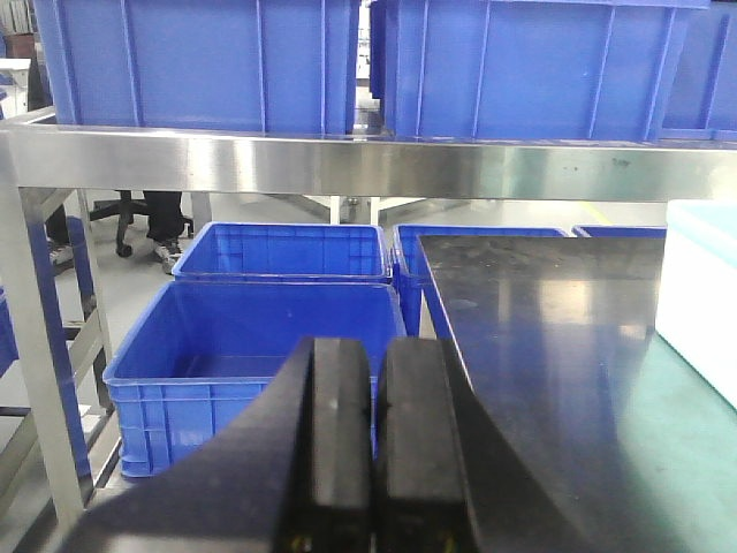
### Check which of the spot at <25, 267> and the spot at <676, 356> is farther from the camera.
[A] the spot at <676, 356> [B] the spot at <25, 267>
[B]

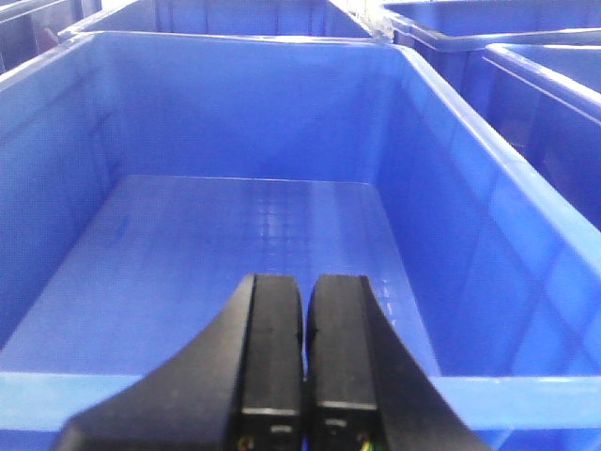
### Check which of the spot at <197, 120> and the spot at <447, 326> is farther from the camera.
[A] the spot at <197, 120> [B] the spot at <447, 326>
[A]

